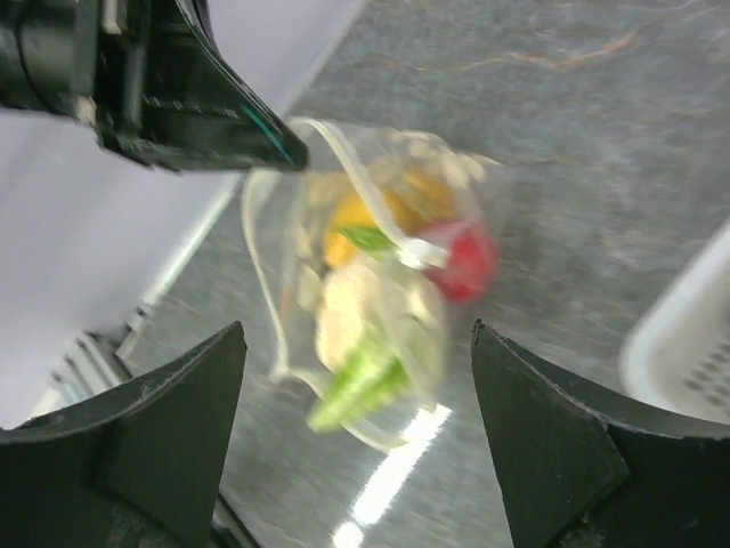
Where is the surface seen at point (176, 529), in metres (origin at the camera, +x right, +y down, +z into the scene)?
(-0.039, 0.053, 0.093)

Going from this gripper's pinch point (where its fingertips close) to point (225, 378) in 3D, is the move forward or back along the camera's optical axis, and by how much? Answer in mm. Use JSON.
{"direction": "back", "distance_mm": 23}

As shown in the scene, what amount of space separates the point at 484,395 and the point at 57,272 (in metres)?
0.62

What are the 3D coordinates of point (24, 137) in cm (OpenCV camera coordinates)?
(-36.5, -14.8, 47.6)

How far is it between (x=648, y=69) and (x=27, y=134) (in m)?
0.65

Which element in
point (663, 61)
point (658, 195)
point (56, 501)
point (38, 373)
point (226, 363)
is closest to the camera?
point (56, 501)

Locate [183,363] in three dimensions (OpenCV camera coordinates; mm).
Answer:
(-43, 21, 107)

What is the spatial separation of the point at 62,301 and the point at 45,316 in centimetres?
2.8

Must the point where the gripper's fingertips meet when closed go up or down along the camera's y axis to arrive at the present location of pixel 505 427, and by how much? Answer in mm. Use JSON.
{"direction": "down", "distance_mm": 18}

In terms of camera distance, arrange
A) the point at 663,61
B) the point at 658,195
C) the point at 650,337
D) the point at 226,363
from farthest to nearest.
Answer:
the point at 663,61, the point at 658,195, the point at 650,337, the point at 226,363

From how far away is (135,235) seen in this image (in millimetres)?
629

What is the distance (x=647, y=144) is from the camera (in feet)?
1.35

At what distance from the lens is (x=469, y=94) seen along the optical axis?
50.6 centimetres

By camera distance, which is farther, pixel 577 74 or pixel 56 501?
pixel 577 74

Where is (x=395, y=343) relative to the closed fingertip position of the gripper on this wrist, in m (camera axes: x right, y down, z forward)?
(0.020, 0.017, 0.098)

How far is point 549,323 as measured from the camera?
0.40 metres

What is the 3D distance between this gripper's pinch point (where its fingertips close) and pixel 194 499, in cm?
6.7

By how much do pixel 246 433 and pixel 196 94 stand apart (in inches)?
14.98

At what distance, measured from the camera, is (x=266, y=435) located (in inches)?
18.95

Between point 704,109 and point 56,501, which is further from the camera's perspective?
point 704,109

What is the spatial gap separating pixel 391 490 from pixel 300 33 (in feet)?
2.04

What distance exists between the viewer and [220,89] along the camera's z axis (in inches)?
8.78

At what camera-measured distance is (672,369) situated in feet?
1.05

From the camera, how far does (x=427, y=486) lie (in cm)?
40.1

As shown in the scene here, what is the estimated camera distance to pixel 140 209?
2.017ft

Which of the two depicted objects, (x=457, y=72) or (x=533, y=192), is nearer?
(x=533, y=192)

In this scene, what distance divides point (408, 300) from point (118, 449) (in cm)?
19.5
